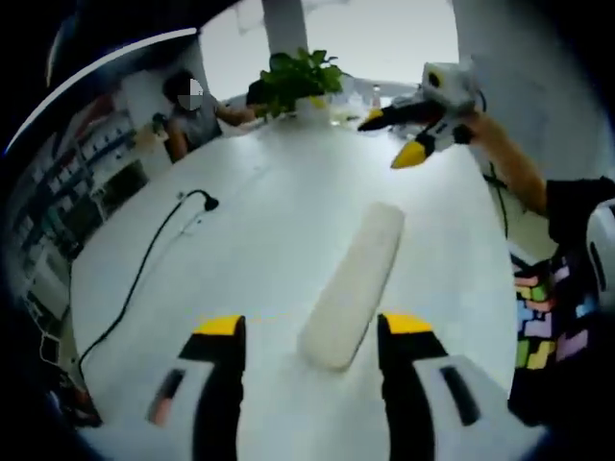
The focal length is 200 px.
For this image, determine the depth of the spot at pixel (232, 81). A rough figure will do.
Around 258 cm.
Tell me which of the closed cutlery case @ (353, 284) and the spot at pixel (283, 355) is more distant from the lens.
The closed cutlery case @ (353, 284).
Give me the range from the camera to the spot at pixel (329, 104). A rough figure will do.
Around 74 cm.
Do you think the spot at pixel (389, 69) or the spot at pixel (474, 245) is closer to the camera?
The spot at pixel (474, 245).
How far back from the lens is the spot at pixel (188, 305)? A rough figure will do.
Around 23 cm.
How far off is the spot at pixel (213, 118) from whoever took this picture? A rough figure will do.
Around 110 cm.
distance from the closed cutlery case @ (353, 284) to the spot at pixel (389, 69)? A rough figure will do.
Around 242 cm.
